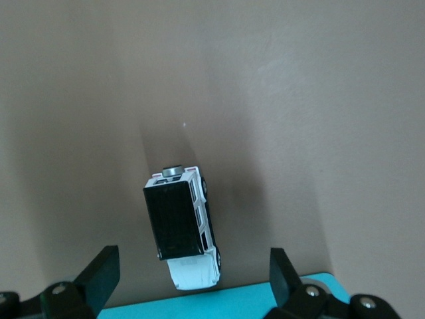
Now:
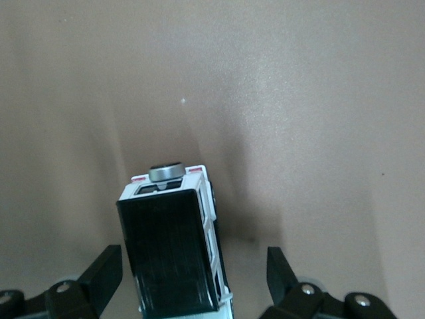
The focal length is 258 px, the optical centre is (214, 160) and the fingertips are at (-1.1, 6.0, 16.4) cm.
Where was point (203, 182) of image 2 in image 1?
[195, 177]
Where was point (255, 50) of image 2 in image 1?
[231, 90]
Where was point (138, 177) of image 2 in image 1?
[156, 174]
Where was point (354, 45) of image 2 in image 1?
[300, 86]
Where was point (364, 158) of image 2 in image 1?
[307, 161]
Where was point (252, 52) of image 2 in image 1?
[229, 92]
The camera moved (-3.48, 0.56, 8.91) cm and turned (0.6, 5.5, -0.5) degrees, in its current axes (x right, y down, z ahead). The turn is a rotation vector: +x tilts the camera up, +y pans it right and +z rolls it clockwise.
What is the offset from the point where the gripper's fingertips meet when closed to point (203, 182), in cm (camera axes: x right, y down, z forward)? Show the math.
Same point in image 1: (195, 177)
Lens distortion: small
Without the rotation = (195, 177) rotated by (-0.6, -5.5, 0.5) degrees = (170, 180)
Parallax in x = 170 − 203 = -33 px
Pixels from centre = 170 − 214 = -44 px
Depth = (focal length × move right − pixels from centre × move ahead) / parallax = (258 × (-3.48) − (-44) × 8.91) / (-33) = (-897.84 − (-392.04)) / (-33) = -505.8 / (-33) = 15.3 cm
Right of the camera = (x − centre x) × depth / focal length = (203 − 214) × 15.3 / 258 = -0.7 cm
Down from the camera = (y − centre y) × depth / focal length = (182 − 160) × 15.3 / 258 = 1.3 cm
Offset = (right, down, depth) − fingertips = (-0.7, 1.3, 15.3) − (-1.1, 6.0, 16.4) = (0.4, -4.7, -1.1) cm
Would the fingertips close on that exact spot? no
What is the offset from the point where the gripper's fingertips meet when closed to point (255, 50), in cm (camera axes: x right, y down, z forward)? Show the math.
Same point in image 1: (231, 90)
Lens distortion: small
Without the rotation = (231, 90) rotated by (-0.6, -5.5, 0.5) degrees = (207, 93)
Parallax in x = 207 − 255 = -48 px
Pixels from centre = 207 − 214 = -7 px
Depth = (focal length × move right − pixels from centre × move ahead) / parallax = (258 × (-3.48) − (-7) × 8.91) / (-48) = (-897.84 − (-62.37)) / (-48) = -835.47 / (-48) = 17.4 cm
Right of the camera = (x − centre x) × depth / focal length = (255 − 214) × 17.4 / 258 = 2.8 cm
Down from the camera = (y − centre y) × depth / focal length = (50 − 160) × 17.4 / 258 = -7.4 cm
Offset = (right, down, depth) − fingertips = (2.8, -7.4, 17.4) − (-1.1, 6.0, 16.4) = (3.9, -13.4, 1.0) cm
Would the fingertips close on that exact spot? no
